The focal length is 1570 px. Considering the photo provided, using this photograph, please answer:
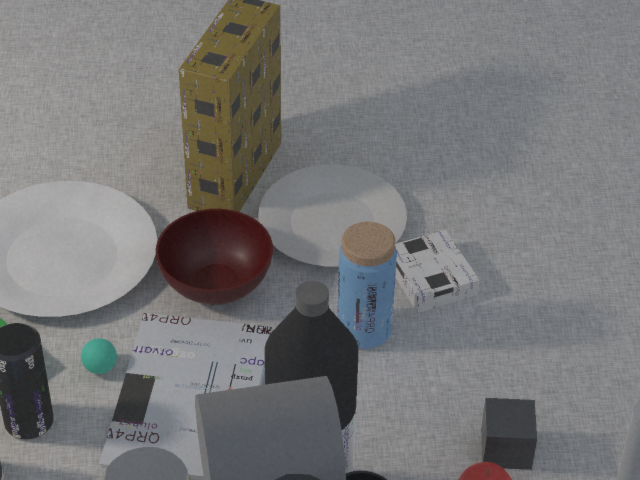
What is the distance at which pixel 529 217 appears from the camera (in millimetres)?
1937

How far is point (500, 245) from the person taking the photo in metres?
1.901

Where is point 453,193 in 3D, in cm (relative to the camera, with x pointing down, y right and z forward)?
(-5.8, 16.7, 196.6)

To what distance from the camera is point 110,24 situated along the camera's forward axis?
2.207m

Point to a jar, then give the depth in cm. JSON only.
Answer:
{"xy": [367, 282], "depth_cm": 169.7}

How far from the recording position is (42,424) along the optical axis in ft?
5.483

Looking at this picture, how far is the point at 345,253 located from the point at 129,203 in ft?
1.148

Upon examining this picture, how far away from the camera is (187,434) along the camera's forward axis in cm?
167.6

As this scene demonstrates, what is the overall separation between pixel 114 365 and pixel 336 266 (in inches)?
11.30

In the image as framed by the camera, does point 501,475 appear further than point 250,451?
Yes

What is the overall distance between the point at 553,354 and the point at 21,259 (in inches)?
24.97

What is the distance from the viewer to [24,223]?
190.9 centimetres

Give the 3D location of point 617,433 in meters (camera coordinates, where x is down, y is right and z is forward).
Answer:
(0.209, 0.321, 1.697)

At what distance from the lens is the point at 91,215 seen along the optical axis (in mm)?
1920

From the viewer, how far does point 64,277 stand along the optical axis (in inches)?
72.77

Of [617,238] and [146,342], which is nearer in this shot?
[146,342]

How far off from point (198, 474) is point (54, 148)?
0.566 m

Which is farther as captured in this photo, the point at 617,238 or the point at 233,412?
the point at 617,238

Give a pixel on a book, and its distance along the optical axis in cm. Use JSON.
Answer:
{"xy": [174, 379], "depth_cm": 173.0}
